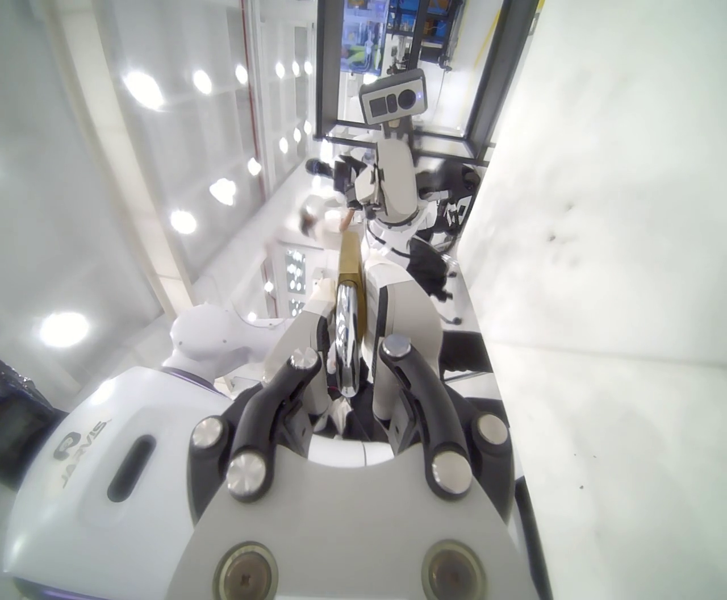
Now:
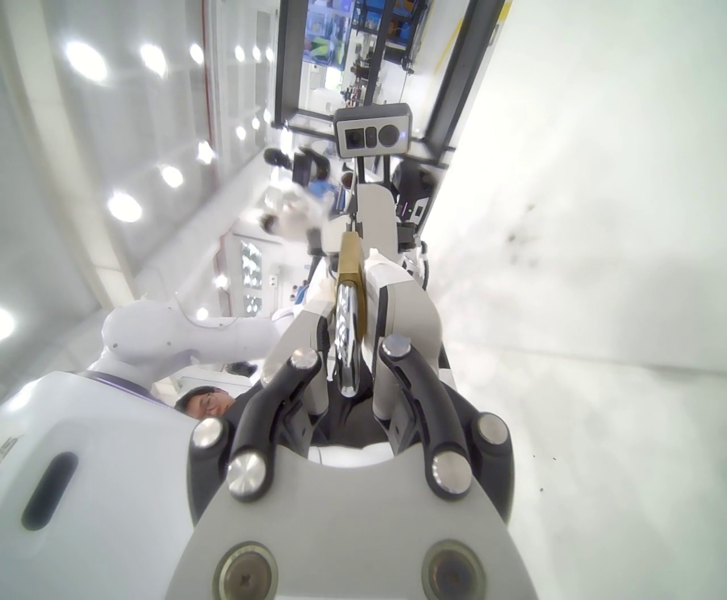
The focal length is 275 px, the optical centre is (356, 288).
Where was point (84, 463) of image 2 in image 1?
[161, 444]
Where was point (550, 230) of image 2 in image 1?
[590, 228]
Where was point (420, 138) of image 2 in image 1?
[462, 136]
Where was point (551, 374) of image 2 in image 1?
[592, 372]
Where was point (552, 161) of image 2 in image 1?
[591, 158]
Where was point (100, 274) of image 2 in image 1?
[163, 282]
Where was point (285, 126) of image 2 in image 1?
[325, 137]
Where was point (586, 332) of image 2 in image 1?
[627, 329]
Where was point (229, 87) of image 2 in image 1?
[272, 103]
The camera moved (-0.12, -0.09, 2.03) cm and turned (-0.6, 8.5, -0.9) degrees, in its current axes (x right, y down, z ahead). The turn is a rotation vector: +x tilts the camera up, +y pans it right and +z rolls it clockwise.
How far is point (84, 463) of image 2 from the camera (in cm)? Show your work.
Match in image 1: (161, 444)
Lens distortion: too large to triangulate
Estimated depth ≈ 24.9 cm
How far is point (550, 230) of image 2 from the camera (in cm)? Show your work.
Match in image 1: (590, 228)
Lens distortion: too large to triangulate
Estimated depth ≈ 22.6 cm
